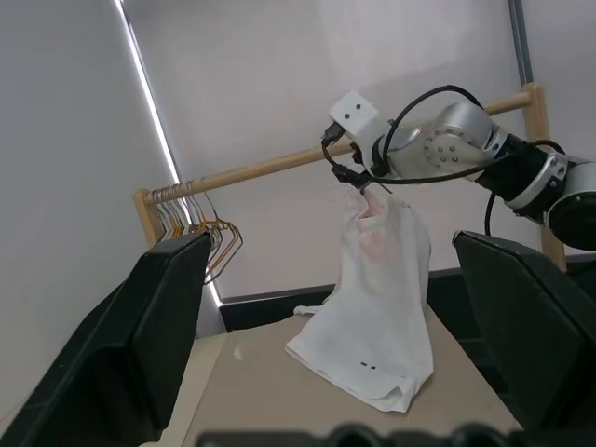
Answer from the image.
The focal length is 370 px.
1. Which is the more distant of the point at (367, 316) and the point at (567, 237)? Use a full sentence.
Checking the point at (367, 316) against the point at (567, 237), the farther from the camera turns out to be the point at (367, 316).
2. Okay, the point at (412, 315) versus the point at (504, 147): which one's closer to the camera? Use a full sentence.
Of the point at (412, 315) and the point at (504, 147), the shallower in depth is the point at (504, 147).
3. What distance separates the shorts at (377, 299) from the camera? A rough figure will do. Use a full sentence.
Along the camera's viewing axis, the shorts at (377, 299) are 0.60 m out.
